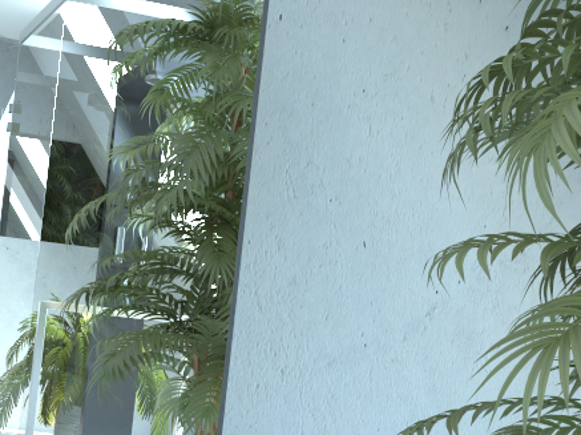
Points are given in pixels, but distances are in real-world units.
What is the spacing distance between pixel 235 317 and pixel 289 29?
0.63m

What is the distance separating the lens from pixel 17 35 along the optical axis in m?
2.38

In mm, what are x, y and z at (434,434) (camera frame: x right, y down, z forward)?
(328, 497, 2703)

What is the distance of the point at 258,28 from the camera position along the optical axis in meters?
2.58

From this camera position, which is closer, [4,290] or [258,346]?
[4,290]

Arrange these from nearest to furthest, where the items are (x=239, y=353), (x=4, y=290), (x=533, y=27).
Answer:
1. (x=533, y=27)
2. (x=4, y=290)
3. (x=239, y=353)

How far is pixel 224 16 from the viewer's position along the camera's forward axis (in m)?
2.55

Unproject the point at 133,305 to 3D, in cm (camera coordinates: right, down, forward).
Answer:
(-33, 18, 245)

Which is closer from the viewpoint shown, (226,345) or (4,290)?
(4,290)

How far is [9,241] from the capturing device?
7.72 feet

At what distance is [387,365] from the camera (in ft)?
8.73

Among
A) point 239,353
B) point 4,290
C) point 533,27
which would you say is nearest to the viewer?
point 533,27

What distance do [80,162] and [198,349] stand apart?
47cm

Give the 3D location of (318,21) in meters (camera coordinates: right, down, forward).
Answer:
(0.06, -0.43, 2.62)

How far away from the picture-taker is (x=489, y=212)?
2780 millimetres

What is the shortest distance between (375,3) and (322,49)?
171 mm

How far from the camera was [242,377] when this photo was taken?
2.52m

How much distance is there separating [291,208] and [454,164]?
78cm

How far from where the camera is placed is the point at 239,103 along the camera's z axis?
2562mm

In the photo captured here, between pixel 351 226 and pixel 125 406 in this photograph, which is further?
pixel 351 226

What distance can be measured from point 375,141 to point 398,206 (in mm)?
155

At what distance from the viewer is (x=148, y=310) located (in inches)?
96.9

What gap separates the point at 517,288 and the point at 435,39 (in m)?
0.61
